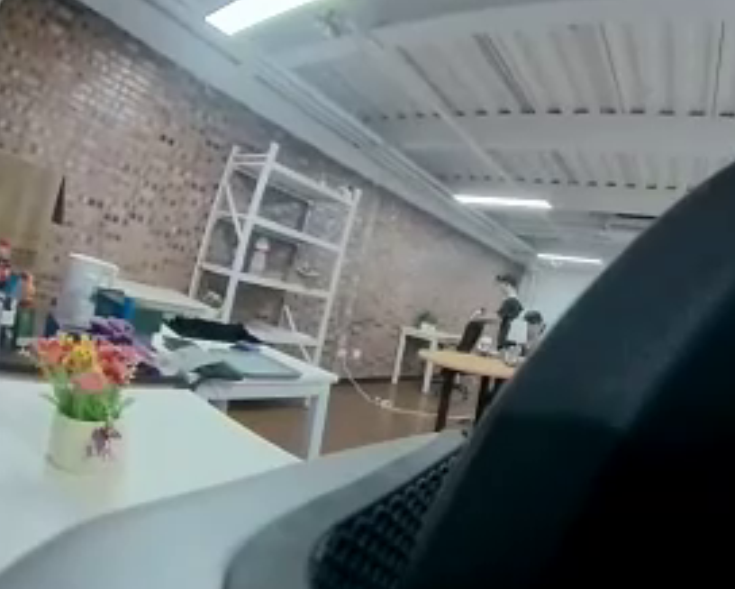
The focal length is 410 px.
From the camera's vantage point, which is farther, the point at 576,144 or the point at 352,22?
the point at 576,144

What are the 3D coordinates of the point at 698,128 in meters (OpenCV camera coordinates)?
(2.466, -1.322, 2.281)

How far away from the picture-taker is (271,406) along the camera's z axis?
378.8 centimetres

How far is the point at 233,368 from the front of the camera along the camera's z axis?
145.0 cm

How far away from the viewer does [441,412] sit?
3220 millimetres

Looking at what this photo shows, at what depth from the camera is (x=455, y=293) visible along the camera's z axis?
622.3 cm

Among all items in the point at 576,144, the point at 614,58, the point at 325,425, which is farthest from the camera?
the point at 325,425

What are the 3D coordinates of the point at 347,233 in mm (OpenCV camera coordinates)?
(-198, -560, 4000)

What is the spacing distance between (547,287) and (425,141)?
7.604 ft

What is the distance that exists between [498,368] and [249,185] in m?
2.679

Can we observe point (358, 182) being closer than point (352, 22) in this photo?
No

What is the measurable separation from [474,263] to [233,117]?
3923mm

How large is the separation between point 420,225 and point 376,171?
1128 millimetres

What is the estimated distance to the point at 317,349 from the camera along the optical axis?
13.182 ft

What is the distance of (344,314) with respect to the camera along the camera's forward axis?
499.9 centimetres

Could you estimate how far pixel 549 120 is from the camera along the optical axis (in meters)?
3.184

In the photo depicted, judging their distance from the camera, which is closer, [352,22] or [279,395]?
[279,395]

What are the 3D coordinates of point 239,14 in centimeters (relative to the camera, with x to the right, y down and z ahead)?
(-85.8, -152.3, 220.7)

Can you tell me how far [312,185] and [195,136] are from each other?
3.358 feet

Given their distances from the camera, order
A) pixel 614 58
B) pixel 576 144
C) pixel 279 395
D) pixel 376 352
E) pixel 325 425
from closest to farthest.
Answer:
1. pixel 279 395
2. pixel 614 58
3. pixel 576 144
4. pixel 325 425
5. pixel 376 352

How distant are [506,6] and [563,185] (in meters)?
3.235

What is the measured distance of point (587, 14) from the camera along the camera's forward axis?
61.90 inches

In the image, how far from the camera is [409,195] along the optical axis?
510.2cm
